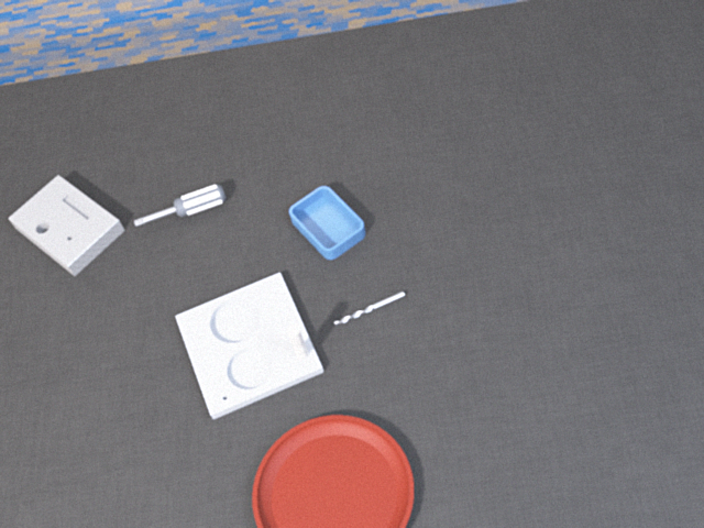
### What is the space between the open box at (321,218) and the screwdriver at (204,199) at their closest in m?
0.072

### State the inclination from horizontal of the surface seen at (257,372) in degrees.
0

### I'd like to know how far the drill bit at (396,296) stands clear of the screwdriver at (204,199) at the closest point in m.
0.183

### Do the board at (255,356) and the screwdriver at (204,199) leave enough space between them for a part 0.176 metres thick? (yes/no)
no

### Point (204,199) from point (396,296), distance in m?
0.223

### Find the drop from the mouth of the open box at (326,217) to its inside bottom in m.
0.013

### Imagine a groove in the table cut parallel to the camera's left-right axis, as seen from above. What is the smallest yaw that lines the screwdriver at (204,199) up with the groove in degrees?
19

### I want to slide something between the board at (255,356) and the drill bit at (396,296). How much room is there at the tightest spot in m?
0.027

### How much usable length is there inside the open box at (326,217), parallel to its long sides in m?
0.064

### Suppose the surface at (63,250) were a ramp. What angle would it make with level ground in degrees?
0

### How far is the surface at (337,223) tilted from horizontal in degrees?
0

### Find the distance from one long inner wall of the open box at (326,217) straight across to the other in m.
0.043

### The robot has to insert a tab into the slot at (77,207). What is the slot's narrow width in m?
0.008

